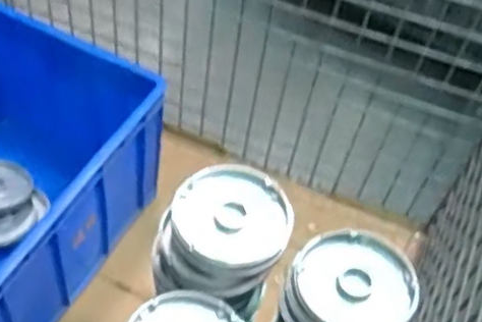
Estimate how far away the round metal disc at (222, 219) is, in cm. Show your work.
Endpoints: (167, 216), (293, 216)
Real span ≈ 15.2 cm
Apparent span = 293 - 167 = 126 px
Focal length ≈ 660 px
Distance from the camera = focal length · real span / apparent span = 660 · 15.2 / 126 = 79.6 cm
